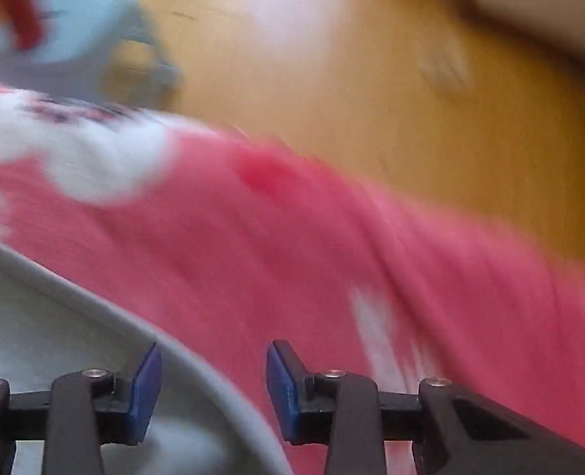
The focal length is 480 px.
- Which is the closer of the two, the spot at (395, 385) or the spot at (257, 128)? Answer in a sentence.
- Comparing how far the spot at (395, 385) and the spot at (257, 128) are from the camera, the nearer is the spot at (395, 385).
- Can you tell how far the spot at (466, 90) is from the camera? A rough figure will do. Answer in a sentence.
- From the viewpoint of this photo, the spot at (466, 90) is 102 centimetres away.
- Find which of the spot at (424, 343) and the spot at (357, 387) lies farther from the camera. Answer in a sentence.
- From the camera's viewpoint, the farther of the spot at (424, 343) and the spot at (357, 387) is the spot at (424, 343).
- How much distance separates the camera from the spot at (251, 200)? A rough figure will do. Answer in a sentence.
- Seen from the camera, the spot at (251, 200) lies at a depth of 33 centimetres.
